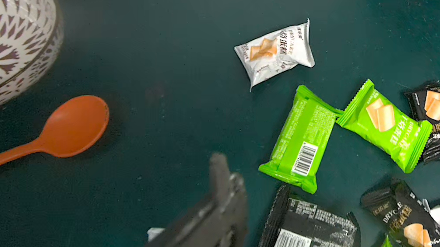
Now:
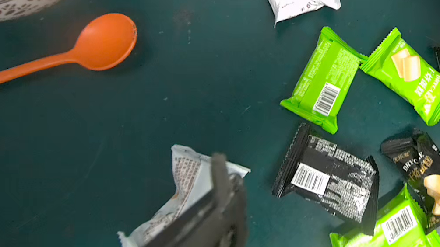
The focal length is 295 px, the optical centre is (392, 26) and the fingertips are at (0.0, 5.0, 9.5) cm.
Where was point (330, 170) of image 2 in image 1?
[312, 232]
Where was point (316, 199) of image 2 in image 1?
out of view
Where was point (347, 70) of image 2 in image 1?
[324, 127]
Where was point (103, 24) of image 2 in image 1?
[72, 108]
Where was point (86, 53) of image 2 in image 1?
[53, 140]
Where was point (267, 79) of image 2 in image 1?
[244, 145]
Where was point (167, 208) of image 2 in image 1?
out of view
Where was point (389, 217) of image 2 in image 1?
out of view
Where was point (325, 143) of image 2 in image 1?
[306, 205]
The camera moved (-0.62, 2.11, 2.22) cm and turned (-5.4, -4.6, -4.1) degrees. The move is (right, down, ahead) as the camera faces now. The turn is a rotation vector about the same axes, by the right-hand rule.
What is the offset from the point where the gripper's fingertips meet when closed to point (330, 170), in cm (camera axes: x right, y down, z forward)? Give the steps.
Same point in image 1: (312, 232)
Lens distortion: small, but non-square pixels can throw off triangulation
Depth by eye ≈ 22.4 cm
Right of the camera ≈ -4.7 cm
Down from the camera ≈ 10.3 cm
Offset = (right, down, depth) - fingertips = (-4.7, 10.3, 22.4) - (0.0, 5.0, 9.5) = (-4.7, 5.3, 12.9) cm
Between the fingers? no
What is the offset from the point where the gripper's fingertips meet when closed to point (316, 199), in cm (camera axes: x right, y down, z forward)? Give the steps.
Same point in image 1: out of view, so can't triangulate
Depth by eye ≈ 22.3 cm
Right of the camera ≈ -5.8 cm
Down from the camera ≈ 12.3 cm
Offset = (right, down, depth) - fingertips = (-5.8, 12.3, 22.3) - (0.0, 5.0, 9.5) = (-5.8, 7.3, 12.8) cm
Between the fingers? no
